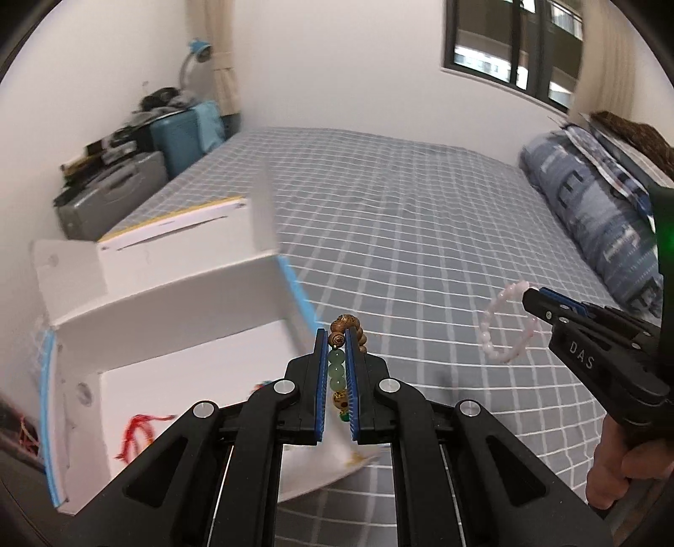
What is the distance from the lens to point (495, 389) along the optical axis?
28.5cm

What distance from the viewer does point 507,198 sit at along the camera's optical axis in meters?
0.782

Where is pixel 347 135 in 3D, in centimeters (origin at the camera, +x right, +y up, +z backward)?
(5.7, 62.4, -102.9)

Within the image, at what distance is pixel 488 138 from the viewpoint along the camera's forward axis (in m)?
0.931

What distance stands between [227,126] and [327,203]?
90.8 centimetres

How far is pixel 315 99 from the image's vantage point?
1000mm

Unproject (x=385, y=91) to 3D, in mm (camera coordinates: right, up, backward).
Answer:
(222, 816, -918)

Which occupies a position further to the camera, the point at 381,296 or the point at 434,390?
the point at 381,296

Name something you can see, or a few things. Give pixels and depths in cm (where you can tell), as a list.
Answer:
- pale pink bead bracelet [508,324]
- teal suitcase [181,134]: 80.7 cm
- grey checked bedsheet [421,235]: 57.2 cm
- open white box [177,303]: 26.0 cm
- grey case [113,194]

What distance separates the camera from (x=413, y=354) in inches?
13.02

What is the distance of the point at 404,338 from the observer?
0.351 meters

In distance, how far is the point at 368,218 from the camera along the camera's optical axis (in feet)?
2.024

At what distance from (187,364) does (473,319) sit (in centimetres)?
44.0

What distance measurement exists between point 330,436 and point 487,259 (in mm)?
498

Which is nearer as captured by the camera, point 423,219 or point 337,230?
point 337,230

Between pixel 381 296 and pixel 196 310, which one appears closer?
pixel 196 310

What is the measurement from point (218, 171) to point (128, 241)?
21.13 inches

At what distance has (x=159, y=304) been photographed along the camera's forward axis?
24.7 centimetres
